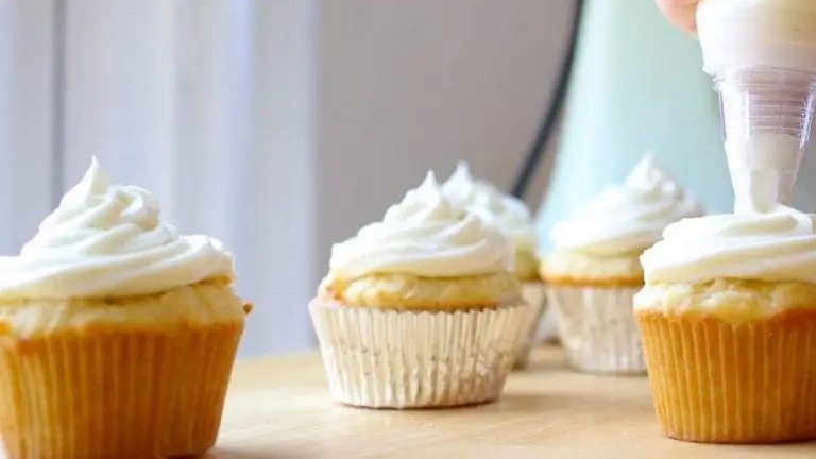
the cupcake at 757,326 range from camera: 68.1 cm
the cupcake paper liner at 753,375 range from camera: 68.3 cm
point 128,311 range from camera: 66.8 cm
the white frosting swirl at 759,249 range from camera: 68.1 cm
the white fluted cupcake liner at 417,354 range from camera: 78.0 cm
